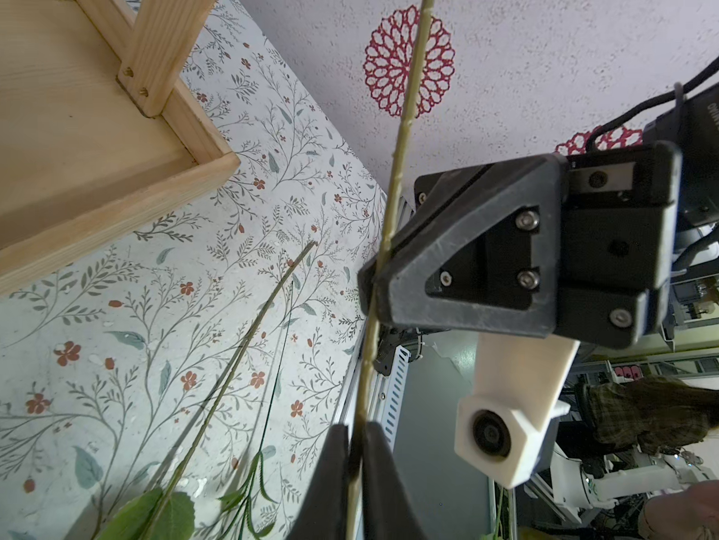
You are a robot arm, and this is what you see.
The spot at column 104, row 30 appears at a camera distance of 32 centimetres.
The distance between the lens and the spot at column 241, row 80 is 46 centimetres.
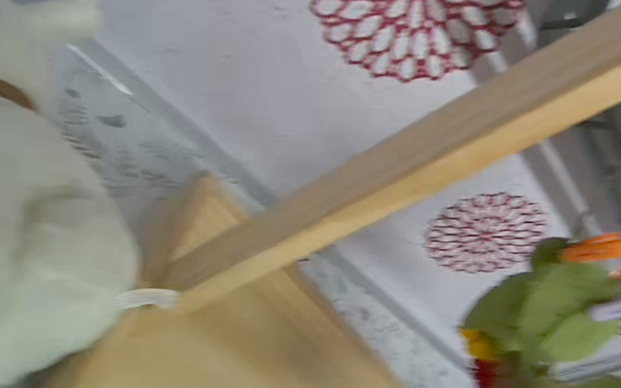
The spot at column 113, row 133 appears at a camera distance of 43 centimetres.
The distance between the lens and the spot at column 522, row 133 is 19 centimetres.
